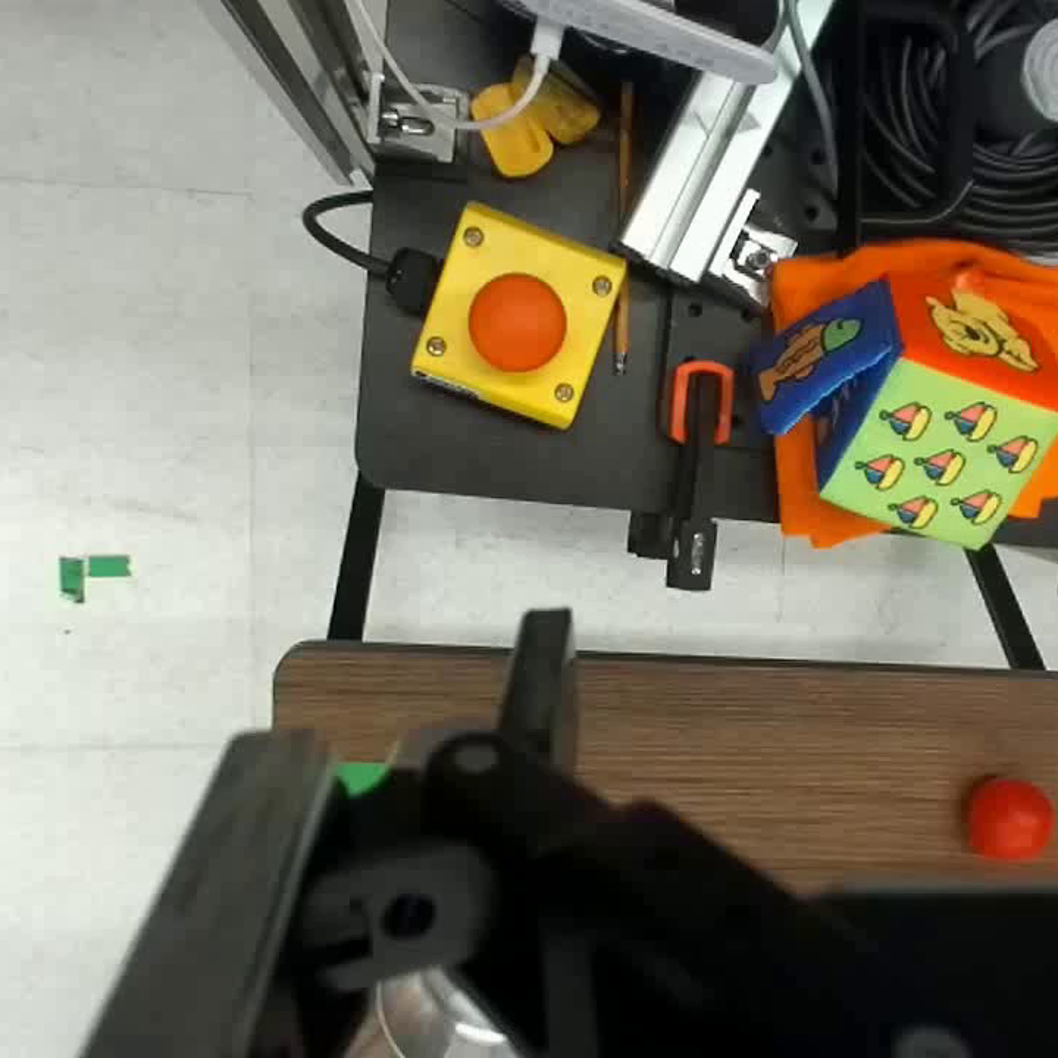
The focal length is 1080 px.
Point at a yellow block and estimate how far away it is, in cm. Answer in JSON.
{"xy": [512, 247], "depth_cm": 41.5}
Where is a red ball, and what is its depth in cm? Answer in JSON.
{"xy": [1008, 805], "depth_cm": 57.8}
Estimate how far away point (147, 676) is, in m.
1.225
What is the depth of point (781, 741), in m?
0.579
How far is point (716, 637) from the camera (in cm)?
131.6
